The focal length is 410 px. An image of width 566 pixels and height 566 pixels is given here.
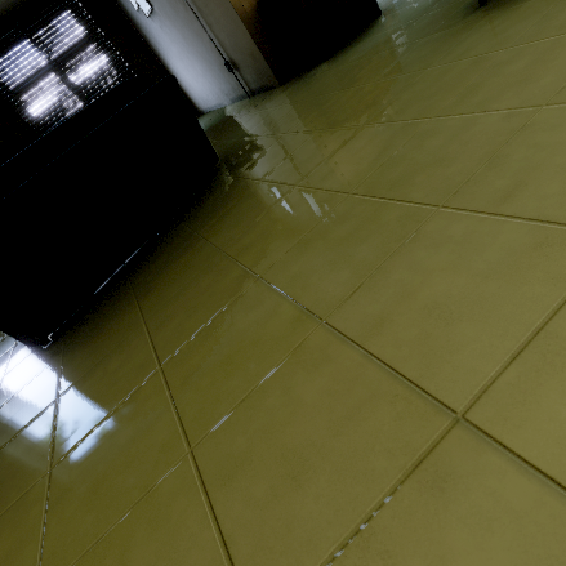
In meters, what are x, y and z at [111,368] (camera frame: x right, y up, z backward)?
(-0.73, -0.37, -1.80)

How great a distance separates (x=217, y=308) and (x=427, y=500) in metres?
1.11

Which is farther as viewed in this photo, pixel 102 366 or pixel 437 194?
pixel 102 366

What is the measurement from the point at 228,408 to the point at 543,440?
0.76m

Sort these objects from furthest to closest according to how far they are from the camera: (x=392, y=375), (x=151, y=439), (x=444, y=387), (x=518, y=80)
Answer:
(x=518, y=80) > (x=151, y=439) > (x=392, y=375) > (x=444, y=387)

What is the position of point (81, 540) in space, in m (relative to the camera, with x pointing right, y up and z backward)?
(-0.52, -0.68, -1.09)

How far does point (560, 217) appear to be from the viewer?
36.3 inches

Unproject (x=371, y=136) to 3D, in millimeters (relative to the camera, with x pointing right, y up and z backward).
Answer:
(435, 711, -1995)

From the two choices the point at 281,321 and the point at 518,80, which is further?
the point at 518,80

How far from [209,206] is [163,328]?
1.23m

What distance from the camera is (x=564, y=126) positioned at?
1157mm

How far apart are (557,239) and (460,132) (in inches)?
30.2

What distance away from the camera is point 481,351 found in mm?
794

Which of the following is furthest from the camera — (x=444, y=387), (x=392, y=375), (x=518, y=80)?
(x=518, y=80)

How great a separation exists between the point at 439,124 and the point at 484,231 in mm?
804

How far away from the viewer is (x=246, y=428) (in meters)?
1.03

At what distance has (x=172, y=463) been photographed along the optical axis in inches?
43.5

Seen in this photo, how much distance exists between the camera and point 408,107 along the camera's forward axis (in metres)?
1.99

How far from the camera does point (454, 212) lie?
117 cm

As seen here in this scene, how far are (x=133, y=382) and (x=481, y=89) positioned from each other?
1799mm

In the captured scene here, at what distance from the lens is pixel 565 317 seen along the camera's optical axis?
74 cm

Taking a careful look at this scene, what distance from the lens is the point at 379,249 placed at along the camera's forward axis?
126 centimetres

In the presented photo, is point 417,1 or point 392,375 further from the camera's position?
point 417,1
